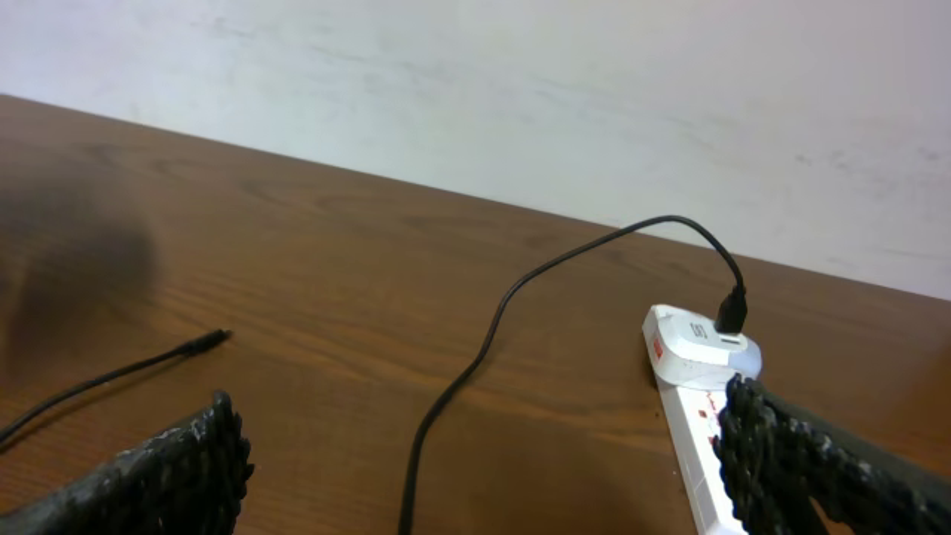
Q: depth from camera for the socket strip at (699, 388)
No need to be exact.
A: Maybe 33 cm.
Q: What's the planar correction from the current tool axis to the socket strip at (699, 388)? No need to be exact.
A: The alignment correction needed for the socket strip at (699, 388) in gripper coordinates is 16 cm right and 14 cm down.
